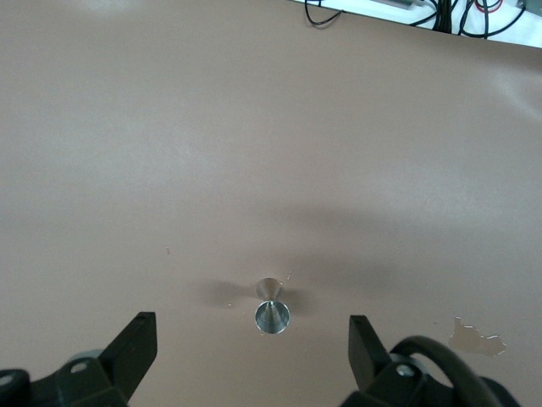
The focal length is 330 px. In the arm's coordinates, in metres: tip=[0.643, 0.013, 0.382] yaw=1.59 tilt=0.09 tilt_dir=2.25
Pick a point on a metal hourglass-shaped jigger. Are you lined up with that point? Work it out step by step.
Metal hourglass-shaped jigger: pixel (272, 317)
Spot straight below the gripper: (252, 236)
Offset right in the picture ≈ 0.026 m
Offset up in the picture ≈ -0.106 m
Picture right, in the arm's axes = (cos(yaw), sin(yaw)) = (cos(1.59), sin(1.59)) = (-0.019, 1.000)
Picture up, in the arm's axes = (-sin(yaw), cos(yaw)) = (-1.000, -0.019)
Move = offset right × picture right + offset up × picture up = 0.026 × (-0.019, 1.000) + (-0.106) × (-1.000, -0.019) = (0.106, 0.028) m
Target = tip + move = (0.643, 0.013) + (0.106, 0.028) = (0.749, 0.041) m
Length of the move = √(0.106² + 0.028²) = 0.110 m
Lined up (within 0.02 m)? 0.110 ≥ 0.02, so no
